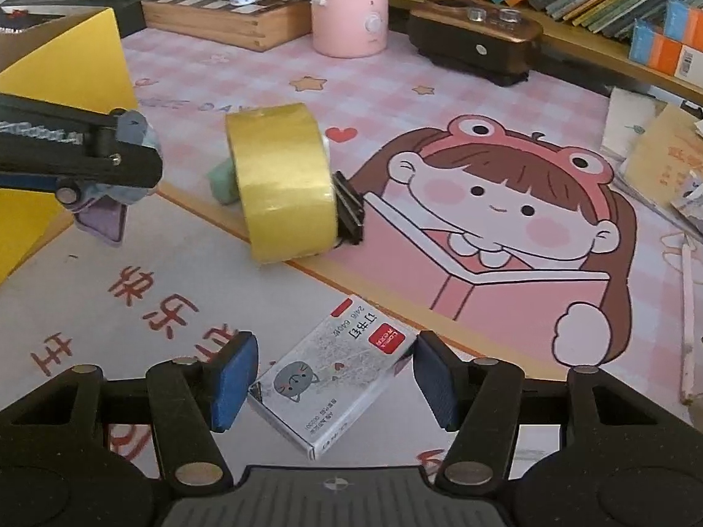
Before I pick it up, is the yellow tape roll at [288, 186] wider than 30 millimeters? Yes.
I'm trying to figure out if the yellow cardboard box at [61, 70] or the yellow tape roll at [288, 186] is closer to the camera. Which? The yellow tape roll.
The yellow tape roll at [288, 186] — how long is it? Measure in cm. 7.9 centimeters.
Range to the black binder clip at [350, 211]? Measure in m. 0.272 meters.
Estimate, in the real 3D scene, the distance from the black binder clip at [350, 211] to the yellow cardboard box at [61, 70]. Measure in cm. 23.4 centimeters.
